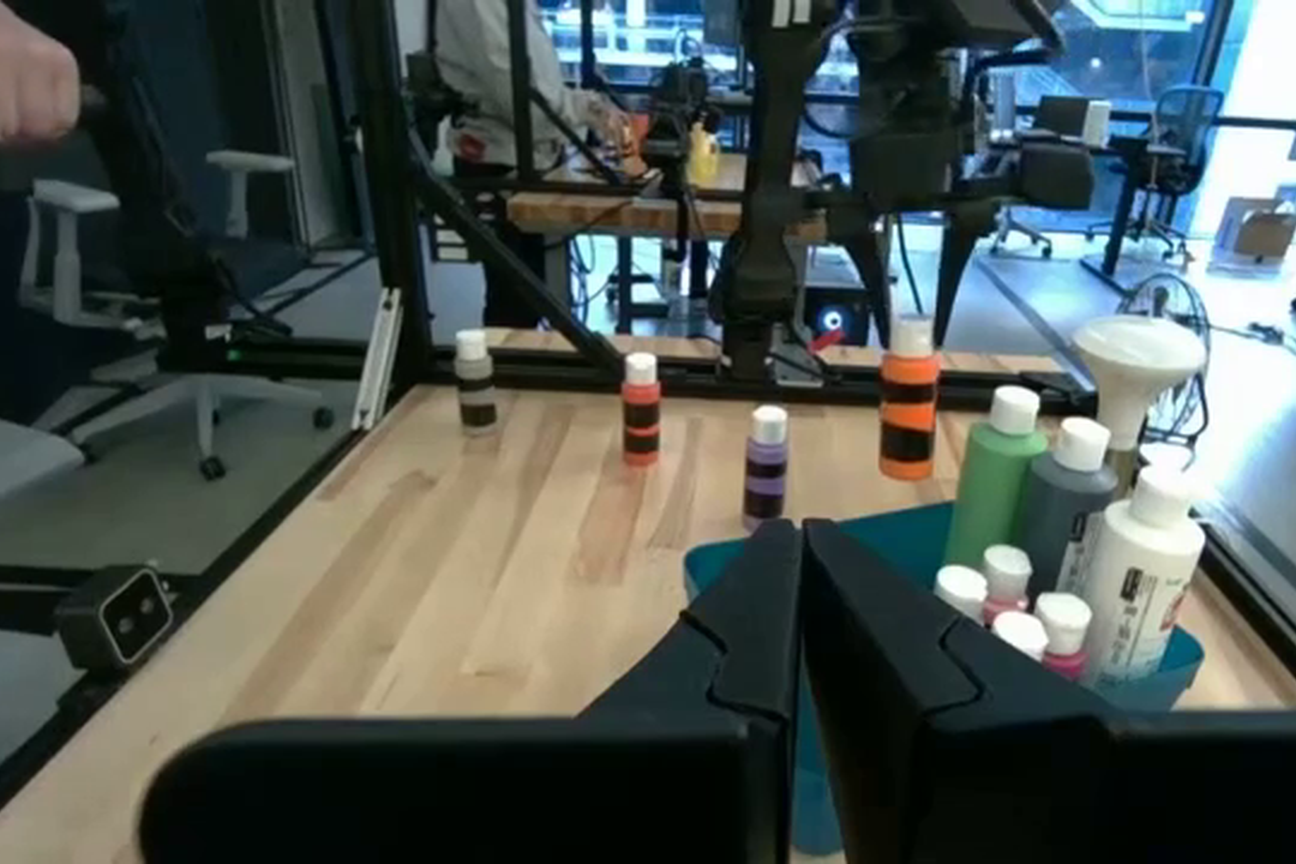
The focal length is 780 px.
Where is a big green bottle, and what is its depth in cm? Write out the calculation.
Pixel: (1009, 442)
Endpoints: (963, 470), (1024, 484)
Apparent size = sqrt((1024 - 963)^2 + (484 - 470)^2) = 63 px
Real size: about 3.8 cm
Distance from the camera = focal length * real size / apparent size = 780 * 3.8 / 63 = 47.0 cm
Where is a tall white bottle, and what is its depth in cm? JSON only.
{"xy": [1146, 550], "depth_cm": 39.0}
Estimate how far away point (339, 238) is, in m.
3.726
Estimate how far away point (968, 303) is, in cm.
368.1
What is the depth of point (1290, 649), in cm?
51.5
